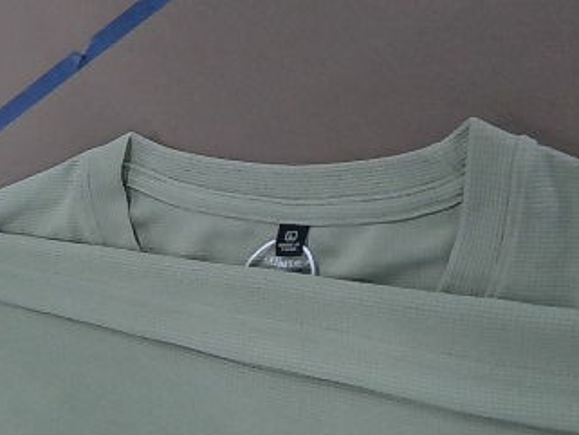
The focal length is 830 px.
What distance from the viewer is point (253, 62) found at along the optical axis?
37.2cm

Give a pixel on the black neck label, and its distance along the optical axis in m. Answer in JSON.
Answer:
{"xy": [291, 230], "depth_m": 0.367}

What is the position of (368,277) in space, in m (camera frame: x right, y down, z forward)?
(0.033, 0.025, 0.357)

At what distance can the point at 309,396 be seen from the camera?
0.360m

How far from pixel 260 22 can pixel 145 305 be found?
0.141 meters

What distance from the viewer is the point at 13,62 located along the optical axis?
420 millimetres

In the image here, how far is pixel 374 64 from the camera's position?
0.352 m

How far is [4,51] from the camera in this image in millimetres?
421

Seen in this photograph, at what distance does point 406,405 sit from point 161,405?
4.59 inches

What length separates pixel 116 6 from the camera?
39.7 cm

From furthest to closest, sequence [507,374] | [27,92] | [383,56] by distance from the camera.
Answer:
[27,92]
[383,56]
[507,374]

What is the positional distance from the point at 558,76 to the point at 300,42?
0.353ft

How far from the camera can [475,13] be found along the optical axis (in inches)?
13.23

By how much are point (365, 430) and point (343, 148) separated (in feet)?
0.388

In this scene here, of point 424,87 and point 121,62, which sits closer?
point 424,87

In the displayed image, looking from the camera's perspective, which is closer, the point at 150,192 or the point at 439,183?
the point at 439,183

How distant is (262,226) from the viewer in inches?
14.61

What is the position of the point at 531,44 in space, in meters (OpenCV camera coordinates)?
(0.094, -0.067, 0.329)
